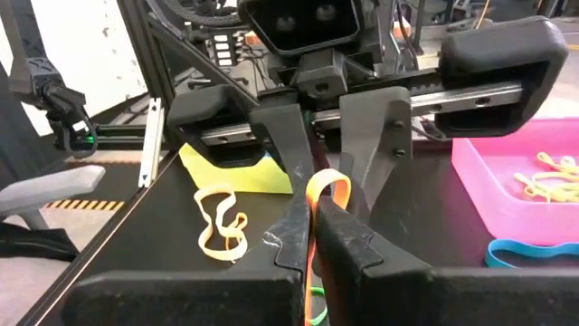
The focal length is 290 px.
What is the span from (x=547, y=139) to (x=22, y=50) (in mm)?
802

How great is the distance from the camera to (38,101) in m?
0.513

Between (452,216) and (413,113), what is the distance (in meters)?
0.274

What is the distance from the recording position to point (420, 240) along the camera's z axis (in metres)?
0.335

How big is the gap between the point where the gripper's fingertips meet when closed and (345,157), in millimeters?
33

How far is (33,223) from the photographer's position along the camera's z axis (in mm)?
684

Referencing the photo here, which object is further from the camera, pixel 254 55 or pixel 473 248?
pixel 254 55

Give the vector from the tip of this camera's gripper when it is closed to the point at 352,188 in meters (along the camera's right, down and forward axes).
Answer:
(0.017, -0.007, 0.015)

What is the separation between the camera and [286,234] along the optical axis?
2.88 inches

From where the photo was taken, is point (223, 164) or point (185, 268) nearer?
point (223, 164)

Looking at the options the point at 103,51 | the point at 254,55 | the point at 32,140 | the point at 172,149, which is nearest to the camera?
the point at 172,149

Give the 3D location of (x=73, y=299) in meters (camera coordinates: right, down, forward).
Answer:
(-0.025, 0.016, 0.034)

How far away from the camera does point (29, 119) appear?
2047mm

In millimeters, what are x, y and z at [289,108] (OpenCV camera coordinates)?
(1, -25, 141)

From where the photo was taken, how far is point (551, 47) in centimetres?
10.7

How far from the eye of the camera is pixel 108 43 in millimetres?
2681

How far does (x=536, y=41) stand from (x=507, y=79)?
0.022 m

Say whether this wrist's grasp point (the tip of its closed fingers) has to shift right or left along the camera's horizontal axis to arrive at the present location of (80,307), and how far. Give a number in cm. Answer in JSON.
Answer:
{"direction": "left", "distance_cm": 3.5}

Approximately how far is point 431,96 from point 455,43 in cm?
2.6

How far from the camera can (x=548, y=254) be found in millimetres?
300

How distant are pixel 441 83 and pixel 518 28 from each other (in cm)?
3.4

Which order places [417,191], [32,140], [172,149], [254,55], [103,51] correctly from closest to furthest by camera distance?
[417,191], [172,149], [254,55], [32,140], [103,51]

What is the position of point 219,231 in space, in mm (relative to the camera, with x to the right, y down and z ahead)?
(-86, 89, 372)

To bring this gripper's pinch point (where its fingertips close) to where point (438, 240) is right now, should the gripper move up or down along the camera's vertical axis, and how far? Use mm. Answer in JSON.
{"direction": "down", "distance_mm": 72}

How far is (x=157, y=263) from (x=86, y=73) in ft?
9.210

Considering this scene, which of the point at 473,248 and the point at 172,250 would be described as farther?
the point at 172,250

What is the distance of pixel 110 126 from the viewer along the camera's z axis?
2.037 ft
